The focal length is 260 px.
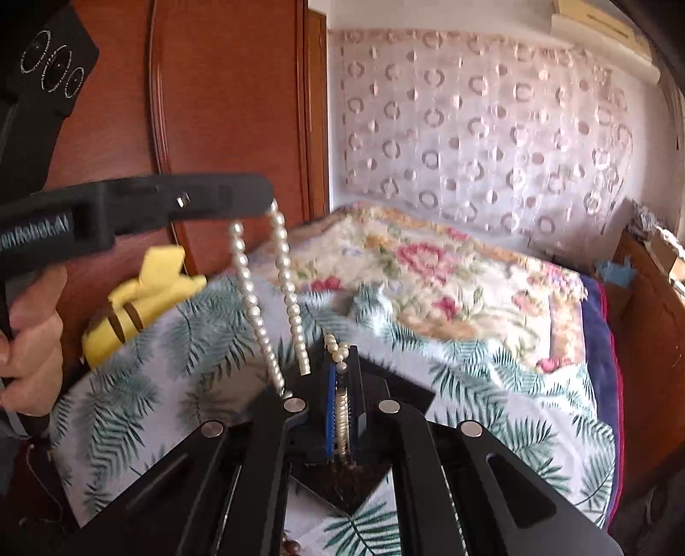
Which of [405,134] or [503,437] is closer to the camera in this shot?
[503,437]

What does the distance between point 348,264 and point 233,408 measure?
77.7 centimetres

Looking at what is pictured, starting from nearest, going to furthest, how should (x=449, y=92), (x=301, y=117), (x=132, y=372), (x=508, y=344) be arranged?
(x=132, y=372)
(x=508, y=344)
(x=301, y=117)
(x=449, y=92)

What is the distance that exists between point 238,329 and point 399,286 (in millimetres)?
633

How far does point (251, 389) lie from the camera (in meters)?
0.267

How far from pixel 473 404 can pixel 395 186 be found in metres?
1.988

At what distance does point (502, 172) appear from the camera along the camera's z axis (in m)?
1.481

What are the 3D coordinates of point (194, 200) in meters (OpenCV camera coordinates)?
(-0.049, -0.027, 0.076)

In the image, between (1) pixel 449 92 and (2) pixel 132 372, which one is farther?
(1) pixel 449 92

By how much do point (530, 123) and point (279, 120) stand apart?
155.0cm

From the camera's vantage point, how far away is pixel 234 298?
1.320 feet

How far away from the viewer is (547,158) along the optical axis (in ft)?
4.013

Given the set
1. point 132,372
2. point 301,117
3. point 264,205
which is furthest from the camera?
point 301,117

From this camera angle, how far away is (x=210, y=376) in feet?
0.911

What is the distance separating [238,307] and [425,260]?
826 millimetres

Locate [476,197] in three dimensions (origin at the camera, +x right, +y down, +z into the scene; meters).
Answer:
(0.968, -0.596, 1.681)

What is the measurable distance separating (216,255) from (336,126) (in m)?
1.628

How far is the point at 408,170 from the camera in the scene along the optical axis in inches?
73.69

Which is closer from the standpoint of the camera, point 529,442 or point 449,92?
point 529,442

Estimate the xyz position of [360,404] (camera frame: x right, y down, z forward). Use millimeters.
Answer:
(6, 41, 79)

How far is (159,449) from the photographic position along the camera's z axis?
188 millimetres

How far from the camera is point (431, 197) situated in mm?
1883

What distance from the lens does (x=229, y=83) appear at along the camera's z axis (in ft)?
2.334
